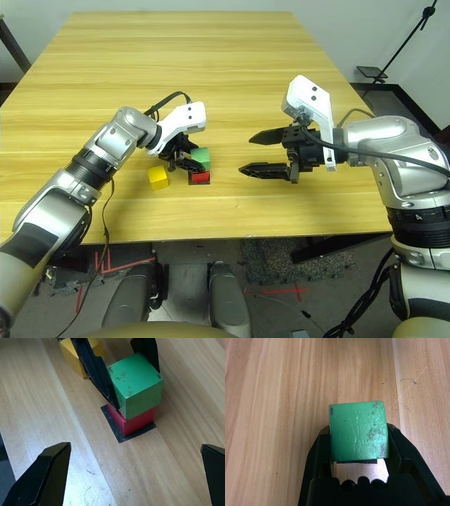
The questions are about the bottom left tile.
(1) need width of the small matte green cube at <142, 398>
(in cm)
Solution: 4.3 centimeters
(2) Which sits closer to the camera, the small matte green cube at <142, 398> or the small matte red cube at <135, 422>, in this frame?
Solution: the small matte green cube
(3) I want to know how far the small matte green cube at <142, 398> is from the small matte red cube at <135, 422>. (in cm)
Solution: 4.4 centimeters
